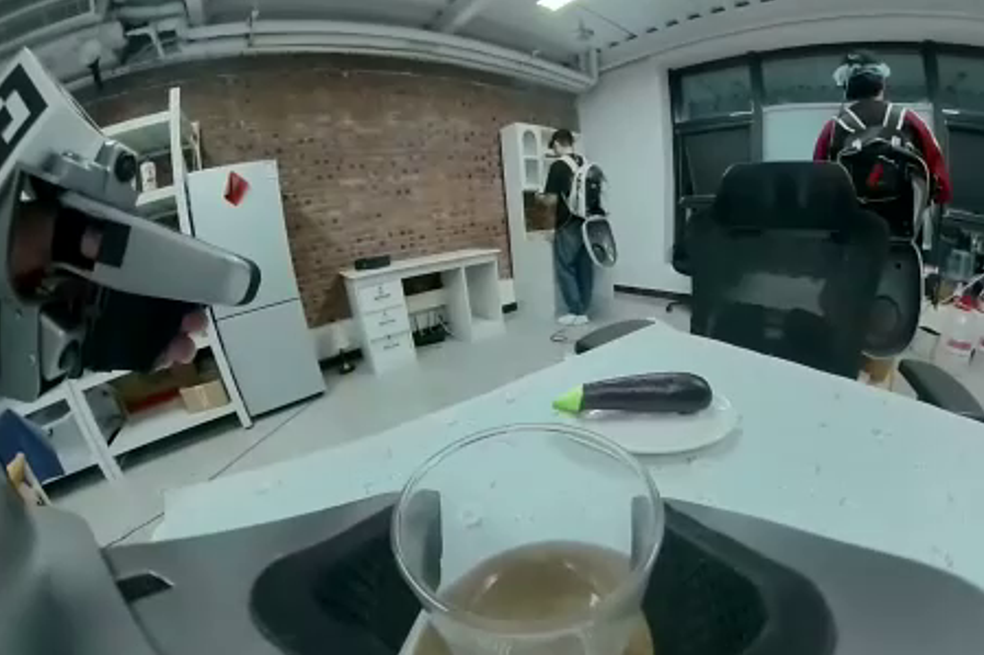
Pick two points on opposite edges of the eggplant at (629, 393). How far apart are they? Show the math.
Actual size: about 14.6 cm
Endpoints: (566, 393), (711, 393)
Size in the image = 711 - 566 = 145 px
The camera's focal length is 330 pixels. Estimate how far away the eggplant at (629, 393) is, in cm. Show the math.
Distance from the camera = focal length * actual size / size in the image = 330 * 14.6 / 145 = 33.2 cm
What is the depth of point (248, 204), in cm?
151.6
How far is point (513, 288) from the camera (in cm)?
352.1
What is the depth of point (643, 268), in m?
3.68
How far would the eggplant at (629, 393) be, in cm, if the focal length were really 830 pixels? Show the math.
Distance from the camera = focal length * actual size / size in the image = 830 * 14.6 / 145 = 83.6 cm
